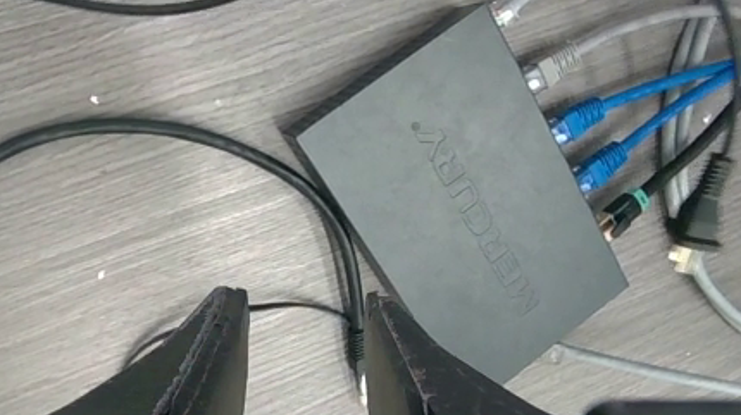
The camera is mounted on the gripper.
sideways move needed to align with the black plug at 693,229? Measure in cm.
20.2 cm to the right
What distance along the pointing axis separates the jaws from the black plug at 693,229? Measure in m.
Around 0.139 m
